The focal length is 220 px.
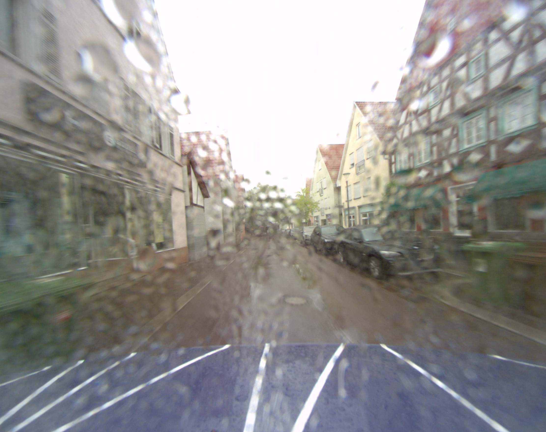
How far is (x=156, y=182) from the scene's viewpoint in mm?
8467

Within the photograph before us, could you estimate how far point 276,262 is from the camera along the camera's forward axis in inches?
405

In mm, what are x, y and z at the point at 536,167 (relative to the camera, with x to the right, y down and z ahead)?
(8369, -1506, 7415)

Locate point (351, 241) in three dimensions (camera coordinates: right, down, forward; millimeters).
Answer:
(2814, 939, 8027)

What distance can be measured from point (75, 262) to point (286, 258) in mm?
8713

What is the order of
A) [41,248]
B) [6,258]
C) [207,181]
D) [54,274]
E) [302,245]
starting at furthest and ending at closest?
[302,245]
[207,181]
[41,248]
[54,274]
[6,258]

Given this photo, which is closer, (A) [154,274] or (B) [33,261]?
(B) [33,261]

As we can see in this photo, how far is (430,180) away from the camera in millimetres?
11602

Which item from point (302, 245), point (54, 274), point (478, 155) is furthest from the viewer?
point (302, 245)

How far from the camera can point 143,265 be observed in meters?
7.05

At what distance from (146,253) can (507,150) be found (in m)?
13.4

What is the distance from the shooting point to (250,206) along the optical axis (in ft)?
168

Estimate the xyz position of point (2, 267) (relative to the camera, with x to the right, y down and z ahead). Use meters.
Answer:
(-4.74, 0.91, 3.77)

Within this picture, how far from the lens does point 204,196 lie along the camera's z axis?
1328cm

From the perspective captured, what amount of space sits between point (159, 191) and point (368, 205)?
1570 cm

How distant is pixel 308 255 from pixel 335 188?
17182 millimetres

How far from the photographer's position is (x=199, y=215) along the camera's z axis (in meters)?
12.3

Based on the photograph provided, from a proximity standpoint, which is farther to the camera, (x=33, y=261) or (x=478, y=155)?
(x=478, y=155)

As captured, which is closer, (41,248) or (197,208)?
(41,248)

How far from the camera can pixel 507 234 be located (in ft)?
27.1

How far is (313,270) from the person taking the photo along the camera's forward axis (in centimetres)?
805

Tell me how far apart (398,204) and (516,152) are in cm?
539

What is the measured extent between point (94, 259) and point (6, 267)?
106 inches
